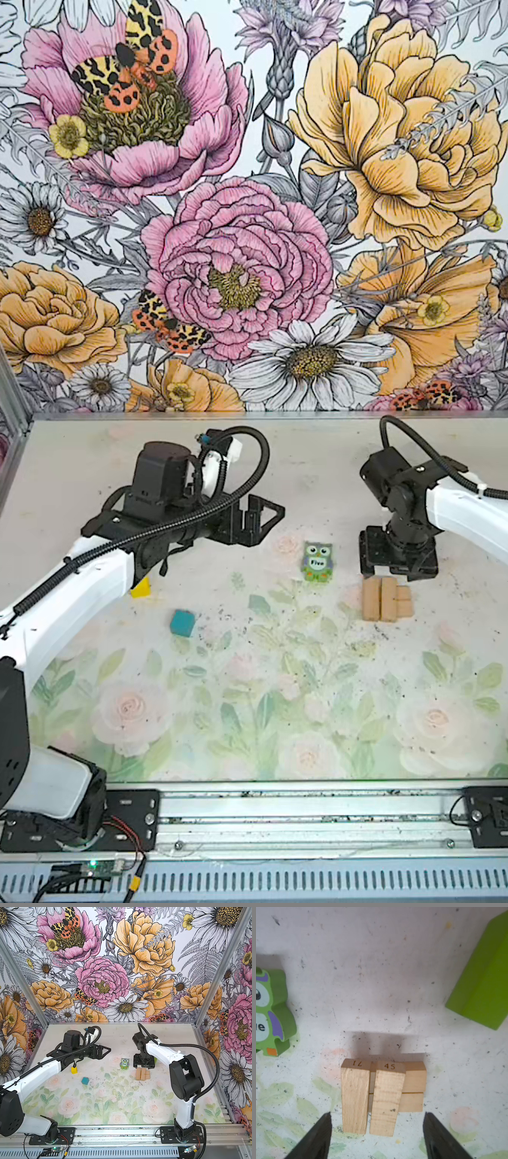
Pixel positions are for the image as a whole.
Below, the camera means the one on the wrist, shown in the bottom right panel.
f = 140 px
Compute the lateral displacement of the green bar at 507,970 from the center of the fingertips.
right 3.1 inches
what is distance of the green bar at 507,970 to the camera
3.3 inches
